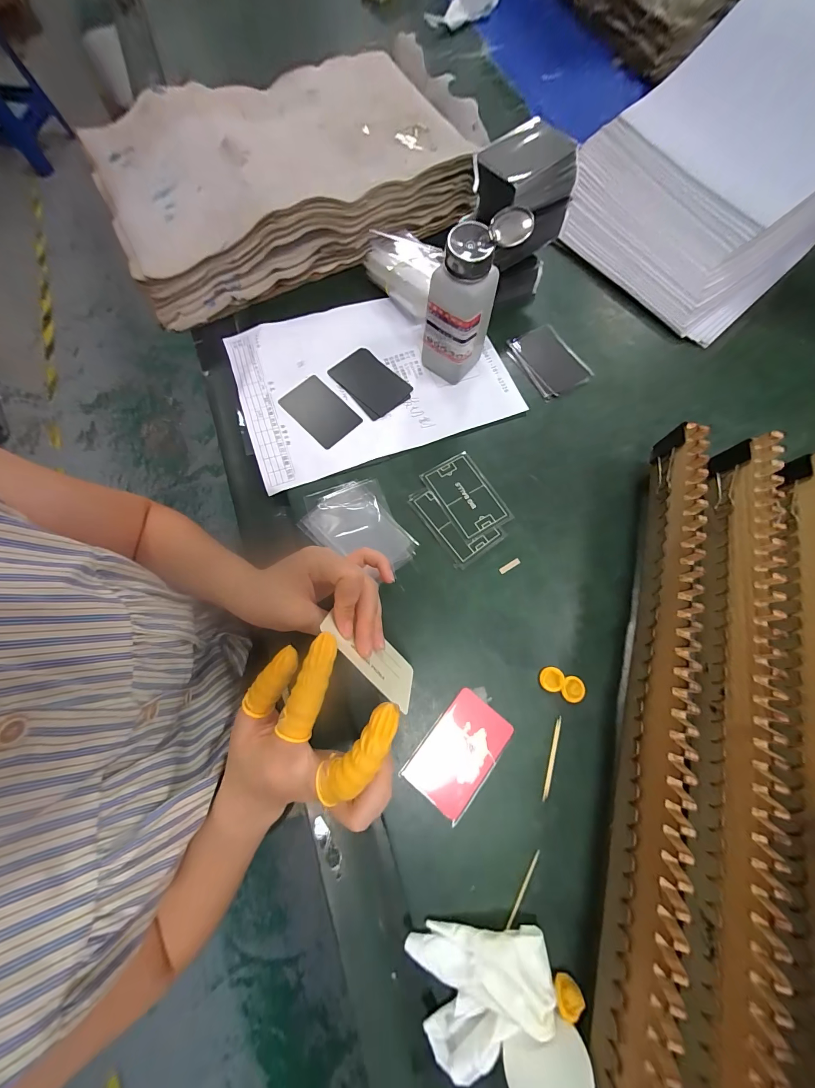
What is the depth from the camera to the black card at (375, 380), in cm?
39.4
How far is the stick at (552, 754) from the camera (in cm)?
28.4
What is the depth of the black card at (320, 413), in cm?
38.5
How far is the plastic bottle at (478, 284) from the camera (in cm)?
33.8
